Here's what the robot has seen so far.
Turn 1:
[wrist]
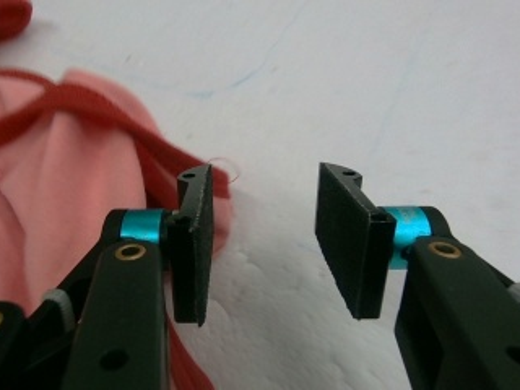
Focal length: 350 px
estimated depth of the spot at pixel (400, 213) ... 3.4 inches
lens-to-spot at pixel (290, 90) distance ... 7.2 inches
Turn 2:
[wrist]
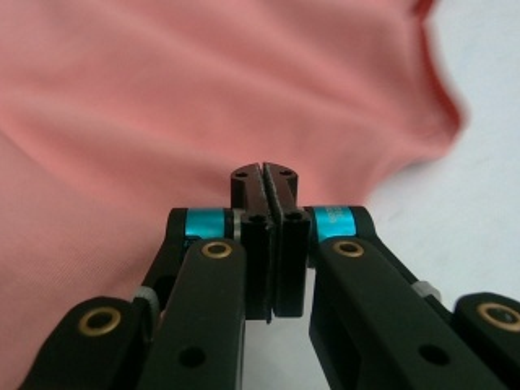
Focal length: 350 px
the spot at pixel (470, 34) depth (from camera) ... 8.6 inches
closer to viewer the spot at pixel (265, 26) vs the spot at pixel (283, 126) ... The spot at pixel (283, 126)
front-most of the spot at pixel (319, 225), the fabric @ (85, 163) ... The spot at pixel (319, 225)
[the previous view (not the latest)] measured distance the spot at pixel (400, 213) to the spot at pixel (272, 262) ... 2.4 inches
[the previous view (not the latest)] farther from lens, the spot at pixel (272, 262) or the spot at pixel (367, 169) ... The spot at pixel (367, 169)
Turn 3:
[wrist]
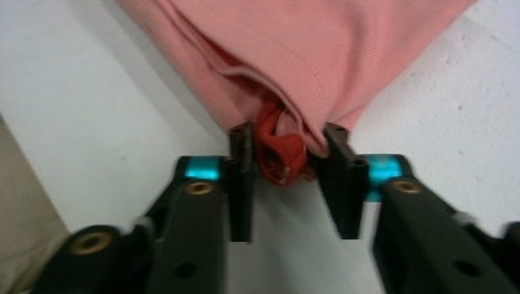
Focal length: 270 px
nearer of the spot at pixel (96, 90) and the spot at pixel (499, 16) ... The spot at pixel (96, 90)
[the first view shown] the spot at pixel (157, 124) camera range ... 6.8 inches
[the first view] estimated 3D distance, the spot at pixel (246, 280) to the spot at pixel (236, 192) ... 1.5 inches
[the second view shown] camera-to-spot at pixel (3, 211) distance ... 4.7 inches
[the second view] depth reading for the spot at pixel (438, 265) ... 5.4 inches
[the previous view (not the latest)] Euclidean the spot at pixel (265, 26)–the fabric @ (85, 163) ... 4.7 inches
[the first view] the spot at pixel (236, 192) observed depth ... 5.9 inches
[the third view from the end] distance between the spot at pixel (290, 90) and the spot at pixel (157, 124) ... 2.7 inches
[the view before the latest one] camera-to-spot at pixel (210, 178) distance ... 5.3 inches
